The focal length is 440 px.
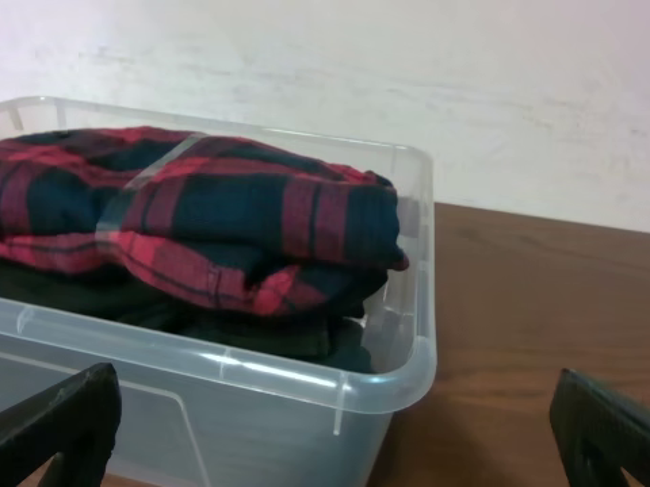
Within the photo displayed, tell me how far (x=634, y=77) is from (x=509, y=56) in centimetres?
14.5

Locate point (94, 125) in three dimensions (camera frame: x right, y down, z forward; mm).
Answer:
(-225, -115, 429)

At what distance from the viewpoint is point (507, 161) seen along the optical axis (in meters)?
0.570

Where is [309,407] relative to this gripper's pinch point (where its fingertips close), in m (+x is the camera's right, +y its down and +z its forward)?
(-0.008, 0.033, 0.084)

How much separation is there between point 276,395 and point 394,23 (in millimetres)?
476

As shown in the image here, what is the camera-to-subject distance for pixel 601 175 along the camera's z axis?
55.6 cm

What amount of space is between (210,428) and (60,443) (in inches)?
5.48

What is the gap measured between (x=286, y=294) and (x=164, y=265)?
58 mm

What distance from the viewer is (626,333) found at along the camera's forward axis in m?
0.393

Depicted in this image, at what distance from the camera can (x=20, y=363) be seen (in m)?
0.204

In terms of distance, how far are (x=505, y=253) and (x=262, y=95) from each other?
37.2cm

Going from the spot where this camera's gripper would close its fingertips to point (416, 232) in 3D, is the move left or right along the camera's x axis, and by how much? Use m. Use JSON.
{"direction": "right", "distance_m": 0.054}

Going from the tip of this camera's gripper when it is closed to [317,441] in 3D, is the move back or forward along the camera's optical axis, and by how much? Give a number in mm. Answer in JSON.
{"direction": "forward", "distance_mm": 97}

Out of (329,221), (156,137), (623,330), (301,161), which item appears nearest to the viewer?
(329,221)

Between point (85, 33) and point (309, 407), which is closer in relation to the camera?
point (309, 407)

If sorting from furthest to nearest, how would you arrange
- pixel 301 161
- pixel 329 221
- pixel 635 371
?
pixel 635 371
pixel 301 161
pixel 329 221

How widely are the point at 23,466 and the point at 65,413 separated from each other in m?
0.010

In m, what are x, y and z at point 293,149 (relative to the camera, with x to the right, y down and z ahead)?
(-0.028, -0.083, 0.389)

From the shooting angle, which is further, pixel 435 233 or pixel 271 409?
pixel 435 233

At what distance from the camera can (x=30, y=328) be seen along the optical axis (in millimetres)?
171

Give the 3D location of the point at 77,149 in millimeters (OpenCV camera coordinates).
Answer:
(-151, -58, 270)

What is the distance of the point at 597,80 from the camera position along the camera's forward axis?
0.504 m

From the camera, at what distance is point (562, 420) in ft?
0.299

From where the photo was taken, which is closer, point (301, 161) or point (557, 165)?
point (301, 161)

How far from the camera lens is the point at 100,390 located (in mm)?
88

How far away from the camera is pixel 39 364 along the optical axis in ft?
0.659

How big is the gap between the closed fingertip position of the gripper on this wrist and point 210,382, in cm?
10.2
